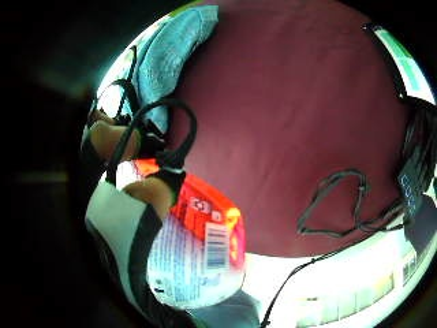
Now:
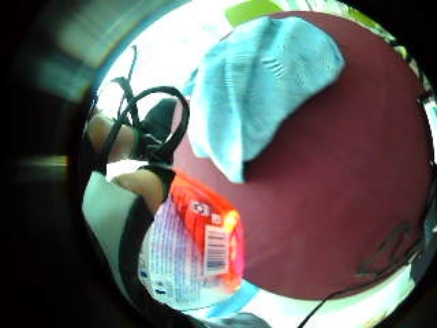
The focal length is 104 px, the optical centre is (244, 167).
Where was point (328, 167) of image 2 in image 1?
[213, 115]
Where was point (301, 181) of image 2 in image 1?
[199, 135]
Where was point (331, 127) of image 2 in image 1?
[208, 79]
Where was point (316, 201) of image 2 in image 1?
[216, 149]
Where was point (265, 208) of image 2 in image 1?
[191, 167]
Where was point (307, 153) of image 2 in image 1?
[196, 110]
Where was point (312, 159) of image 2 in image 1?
[200, 114]
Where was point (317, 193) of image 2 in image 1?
[214, 142]
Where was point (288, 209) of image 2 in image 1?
[203, 163]
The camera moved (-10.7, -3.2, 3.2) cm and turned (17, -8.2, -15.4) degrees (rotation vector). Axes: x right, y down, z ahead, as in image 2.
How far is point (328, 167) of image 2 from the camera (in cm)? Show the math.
In image 1: (213, 115)
Lens distortion: too large to triangulate
Depth by eye ≈ 10.1 cm
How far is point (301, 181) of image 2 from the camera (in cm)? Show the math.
In image 1: (199, 135)
Lens distortion: too large to triangulate
Depth by eye ≈ 12.1 cm
